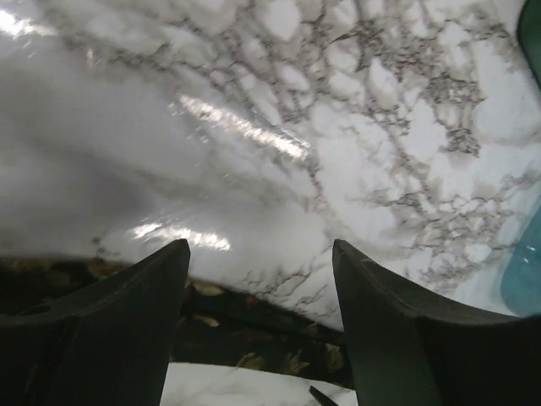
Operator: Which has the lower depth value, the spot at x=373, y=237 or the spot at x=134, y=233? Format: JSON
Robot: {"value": "spot at x=134, y=233"}
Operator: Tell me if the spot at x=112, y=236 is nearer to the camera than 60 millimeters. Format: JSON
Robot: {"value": false}
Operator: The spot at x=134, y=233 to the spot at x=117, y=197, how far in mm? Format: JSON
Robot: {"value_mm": 21}
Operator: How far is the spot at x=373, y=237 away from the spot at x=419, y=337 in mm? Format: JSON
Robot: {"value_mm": 218}
